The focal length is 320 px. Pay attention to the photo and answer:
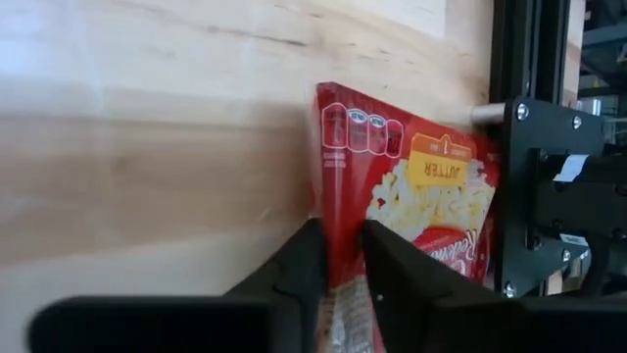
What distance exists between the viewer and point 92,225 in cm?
8.4

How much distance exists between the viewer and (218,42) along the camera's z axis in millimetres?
100

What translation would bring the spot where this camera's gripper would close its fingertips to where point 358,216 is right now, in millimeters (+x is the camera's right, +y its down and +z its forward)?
(4, -6, -6)

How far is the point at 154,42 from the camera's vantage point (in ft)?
0.29

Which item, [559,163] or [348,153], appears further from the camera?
[559,163]

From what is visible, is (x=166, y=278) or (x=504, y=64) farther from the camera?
(x=504, y=64)

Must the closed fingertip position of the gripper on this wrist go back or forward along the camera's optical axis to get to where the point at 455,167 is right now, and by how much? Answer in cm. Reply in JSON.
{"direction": "forward", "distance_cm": 3.7}

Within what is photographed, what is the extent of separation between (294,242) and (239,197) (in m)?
0.03

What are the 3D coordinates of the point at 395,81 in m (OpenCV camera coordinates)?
(0.039, -0.047, 0.153)

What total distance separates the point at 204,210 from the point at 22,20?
0.06 metres

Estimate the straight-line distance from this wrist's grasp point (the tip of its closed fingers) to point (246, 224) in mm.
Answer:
34

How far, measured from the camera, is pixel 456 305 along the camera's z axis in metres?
0.05

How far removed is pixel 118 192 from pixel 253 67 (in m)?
0.06

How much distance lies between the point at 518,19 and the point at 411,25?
98 mm

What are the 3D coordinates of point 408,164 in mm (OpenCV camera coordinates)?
(36, -6, 122)

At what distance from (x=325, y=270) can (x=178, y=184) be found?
5.1 centimetres

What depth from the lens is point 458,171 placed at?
14.8 centimetres

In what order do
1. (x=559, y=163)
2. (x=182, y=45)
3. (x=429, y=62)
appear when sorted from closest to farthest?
(x=182, y=45), (x=429, y=62), (x=559, y=163)

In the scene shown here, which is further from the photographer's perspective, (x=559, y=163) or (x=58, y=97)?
(x=559, y=163)

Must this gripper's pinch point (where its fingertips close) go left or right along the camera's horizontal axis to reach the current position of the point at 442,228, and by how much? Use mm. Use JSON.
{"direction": "right", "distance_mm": 47}

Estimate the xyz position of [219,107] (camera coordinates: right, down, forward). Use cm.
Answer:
(-3.0, -2.3, 10.2)

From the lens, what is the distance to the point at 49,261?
0.260 ft

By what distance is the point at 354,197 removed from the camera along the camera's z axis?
0.334 feet

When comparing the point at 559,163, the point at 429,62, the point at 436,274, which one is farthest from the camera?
the point at 559,163

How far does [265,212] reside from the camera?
11.6cm

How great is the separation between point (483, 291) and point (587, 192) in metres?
0.16

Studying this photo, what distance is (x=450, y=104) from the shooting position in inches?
7.21
